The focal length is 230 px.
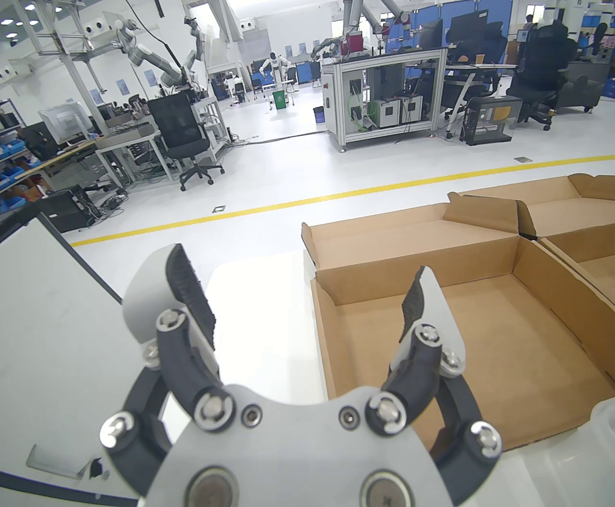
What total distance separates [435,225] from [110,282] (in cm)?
213.6

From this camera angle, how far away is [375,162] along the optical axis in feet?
8.256

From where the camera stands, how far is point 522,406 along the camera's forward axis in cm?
21.9

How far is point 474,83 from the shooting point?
2.511 metres

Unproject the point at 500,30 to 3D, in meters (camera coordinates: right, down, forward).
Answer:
(2.537, -2.862, 2.515)

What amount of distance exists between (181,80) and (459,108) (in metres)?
3.576

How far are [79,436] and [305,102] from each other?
616.6 cm

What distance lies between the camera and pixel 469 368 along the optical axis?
0.850 ft

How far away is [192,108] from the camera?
274.3 cm

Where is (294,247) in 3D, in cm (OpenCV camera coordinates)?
(-4.0, -7.0, 165.5)

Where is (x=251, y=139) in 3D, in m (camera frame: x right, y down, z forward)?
(-0.840, -2.029, 3.946)

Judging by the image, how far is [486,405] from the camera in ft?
0.748

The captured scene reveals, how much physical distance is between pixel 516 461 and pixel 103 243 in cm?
290.8

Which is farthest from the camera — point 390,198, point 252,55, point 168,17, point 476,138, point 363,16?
point 252,55

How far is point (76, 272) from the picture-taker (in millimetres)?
442

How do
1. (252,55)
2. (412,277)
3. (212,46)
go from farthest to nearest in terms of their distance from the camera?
(252,55) > (212,46) > (412,277)

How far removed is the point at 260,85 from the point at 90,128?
430.6 cm

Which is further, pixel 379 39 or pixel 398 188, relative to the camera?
pixel 379 39

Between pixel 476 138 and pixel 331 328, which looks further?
pixel 476 138

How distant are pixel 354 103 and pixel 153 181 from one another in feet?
9.619

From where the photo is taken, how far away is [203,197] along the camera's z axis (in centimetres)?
258.1

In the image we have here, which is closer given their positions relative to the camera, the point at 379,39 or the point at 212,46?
the point at 379,39

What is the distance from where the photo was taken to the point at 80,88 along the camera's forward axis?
2692 millimetres
